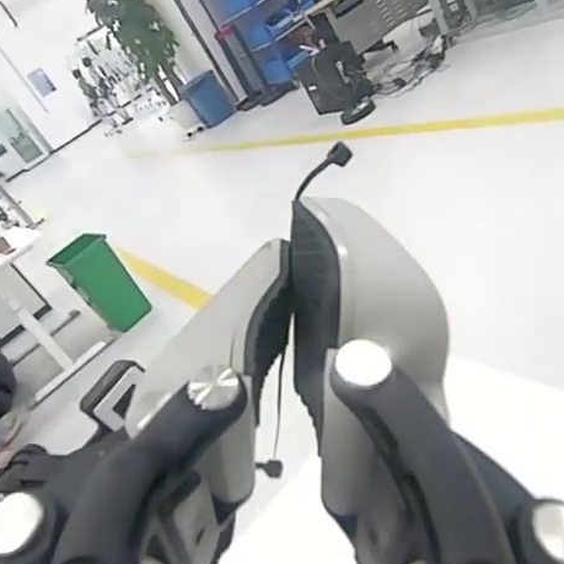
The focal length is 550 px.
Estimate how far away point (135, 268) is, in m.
3.397
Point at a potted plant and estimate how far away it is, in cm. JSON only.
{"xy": [138, 31], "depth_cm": 548.1}
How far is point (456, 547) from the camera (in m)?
0.063
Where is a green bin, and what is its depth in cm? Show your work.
Position in the image: (89, 261)
Edge pixels: (70, 243), (142, 317)
Size in pixels = √((142 - 70)² + (317 - 243)²) = 103 px
Physical size ≈ 49.3 cm
Distance from the camera = focal length · physical size / size in pixels = 550 · 49.3 / 103 = 263.3 cm
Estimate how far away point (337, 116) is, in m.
3.870
